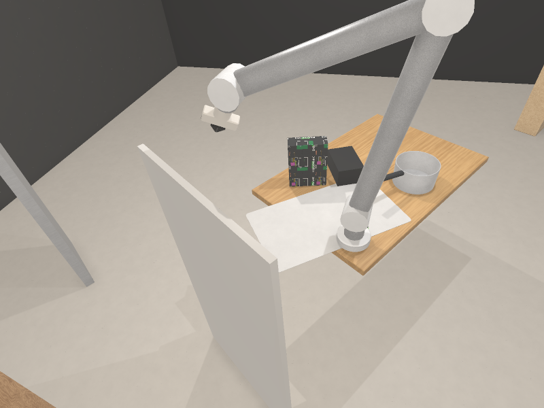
please estimate depth for point column 277, row 168
It's about 293 cm away.
please estimate depth for the box seen at column 344, row 165
It's about 141 cm away.
please estimate depth for the pot seen at column 417, row 167
It's about 147 cm away.
please estimate depth for point column 302, row 182
It's about 144 cm away.
please estimate depth for point column 355, row 163
It's about 141 cm away.
please estimate depth for point column 298, row 154
It's about 134 cm away.
